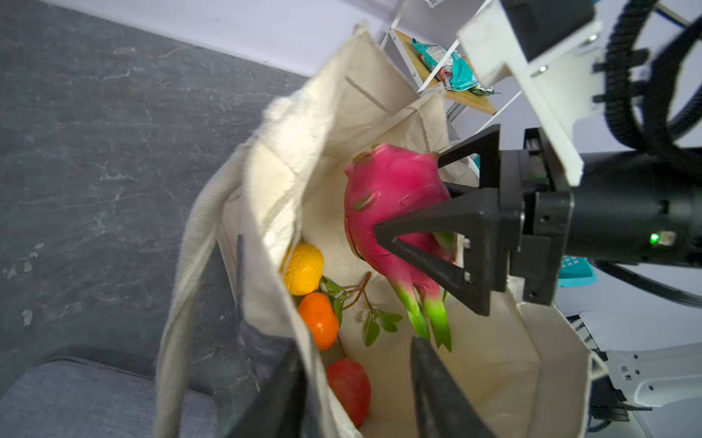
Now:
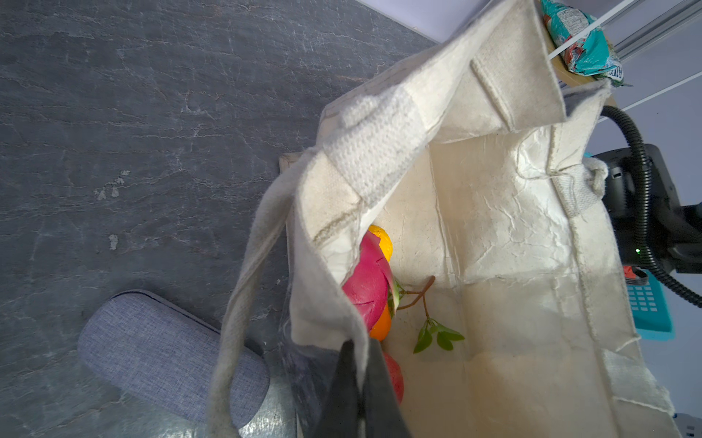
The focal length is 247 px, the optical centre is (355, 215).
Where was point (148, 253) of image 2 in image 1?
[71, 320]
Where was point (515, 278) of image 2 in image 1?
hidden
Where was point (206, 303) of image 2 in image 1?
[142, 356]
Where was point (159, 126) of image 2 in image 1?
[77, 196]
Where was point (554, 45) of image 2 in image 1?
[429, 72]
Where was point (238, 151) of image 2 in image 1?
[165, 205]
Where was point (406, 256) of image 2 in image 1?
[343, 263]
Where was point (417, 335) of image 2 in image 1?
[364, 327]
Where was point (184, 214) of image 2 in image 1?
[110, 274]
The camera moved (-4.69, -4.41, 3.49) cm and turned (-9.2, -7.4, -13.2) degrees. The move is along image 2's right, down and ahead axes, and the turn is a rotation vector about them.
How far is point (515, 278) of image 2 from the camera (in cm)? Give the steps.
Match in image 1: hidden, so can't triangulate
Depth ~ 27.0 cm
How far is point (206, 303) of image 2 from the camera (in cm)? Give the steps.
Match in image 1: (142, 356)
Lens distortion: small, but non-square pixels can throw off triangulation
Depth ~ 25.9 cm
